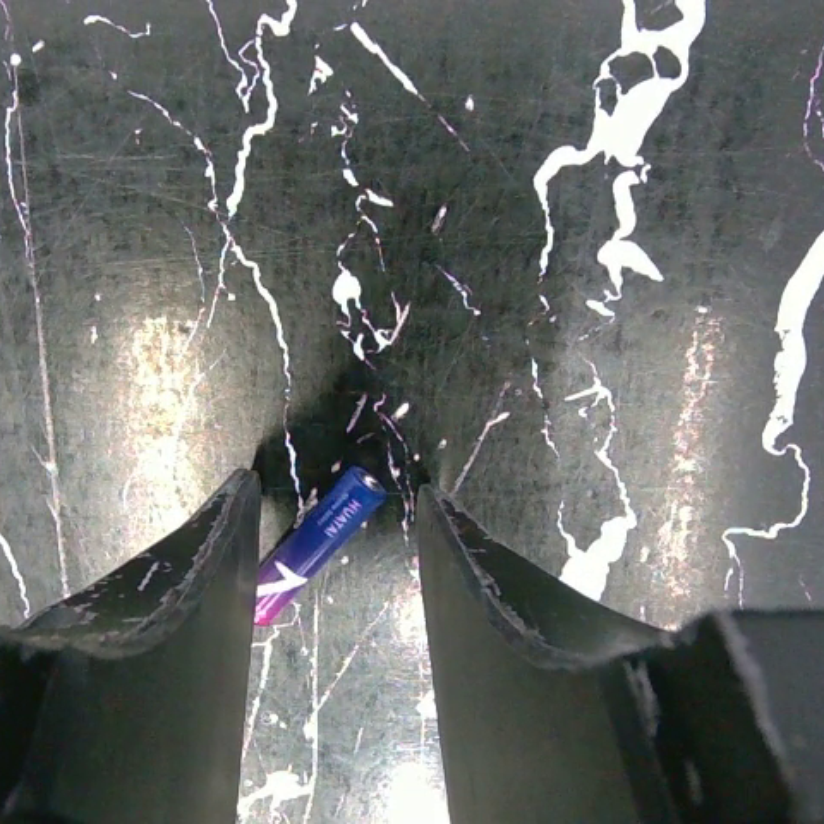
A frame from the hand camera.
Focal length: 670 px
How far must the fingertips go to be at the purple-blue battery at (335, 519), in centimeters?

0.4 cm.

